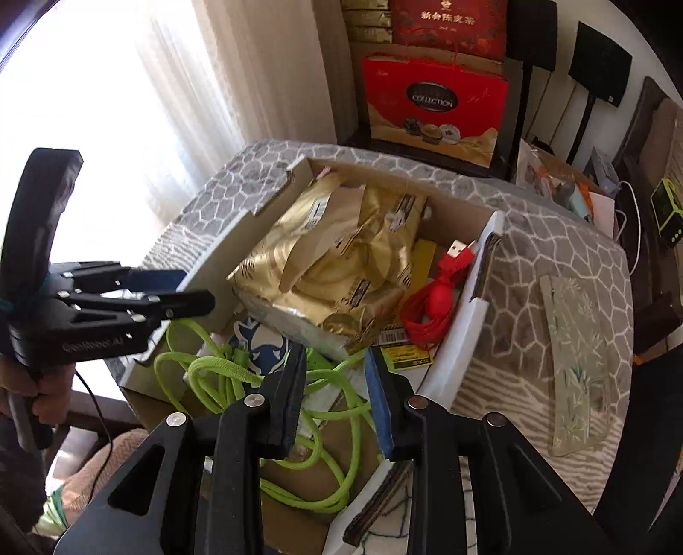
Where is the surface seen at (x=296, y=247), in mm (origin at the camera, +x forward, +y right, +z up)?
(157, -23, 22)

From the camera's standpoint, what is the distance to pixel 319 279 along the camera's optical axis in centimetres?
15.4

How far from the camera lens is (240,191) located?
31.6 centimetres

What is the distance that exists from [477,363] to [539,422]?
0.079 metres

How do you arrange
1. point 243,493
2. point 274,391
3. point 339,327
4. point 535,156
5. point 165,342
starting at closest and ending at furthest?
point 243,493 → point 274,391 → point 339,327 → point 165,342 → point 535,156

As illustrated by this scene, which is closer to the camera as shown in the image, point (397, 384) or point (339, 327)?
point (397, 384)

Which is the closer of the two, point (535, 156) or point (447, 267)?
point (447, 267)

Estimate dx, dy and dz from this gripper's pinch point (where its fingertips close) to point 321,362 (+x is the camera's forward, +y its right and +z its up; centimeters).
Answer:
(4.8, -1.1, -1.8)

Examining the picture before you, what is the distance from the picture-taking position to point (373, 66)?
1.423ft

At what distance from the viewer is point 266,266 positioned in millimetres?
155

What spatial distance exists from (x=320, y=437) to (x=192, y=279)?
14.0cm

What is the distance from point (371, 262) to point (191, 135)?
462mm

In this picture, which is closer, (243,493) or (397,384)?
(243,493)

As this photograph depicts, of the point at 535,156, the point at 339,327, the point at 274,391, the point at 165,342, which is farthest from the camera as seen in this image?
the point at 535,156

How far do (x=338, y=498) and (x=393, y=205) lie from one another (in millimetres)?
200

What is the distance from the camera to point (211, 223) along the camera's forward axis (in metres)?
0.296

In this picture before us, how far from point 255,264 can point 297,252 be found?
2.8 centimetres

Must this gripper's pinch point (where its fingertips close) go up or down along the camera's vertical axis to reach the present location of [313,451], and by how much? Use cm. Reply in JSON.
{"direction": "down", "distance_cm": 7.2}

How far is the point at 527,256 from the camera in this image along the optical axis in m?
0.207

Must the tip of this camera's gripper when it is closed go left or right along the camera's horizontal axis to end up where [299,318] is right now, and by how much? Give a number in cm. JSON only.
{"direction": "left", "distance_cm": 2.1}

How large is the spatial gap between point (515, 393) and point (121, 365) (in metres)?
0.382

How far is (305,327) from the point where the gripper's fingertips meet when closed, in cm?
3.3

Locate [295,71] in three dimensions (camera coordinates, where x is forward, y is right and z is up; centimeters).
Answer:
(41.2, -8.3, 44.2)

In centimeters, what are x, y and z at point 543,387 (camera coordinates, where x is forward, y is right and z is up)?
(15.0, 16.8, -8.4)

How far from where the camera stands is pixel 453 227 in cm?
19.8

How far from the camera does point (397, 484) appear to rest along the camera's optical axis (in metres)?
0.101

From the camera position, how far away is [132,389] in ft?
0.450
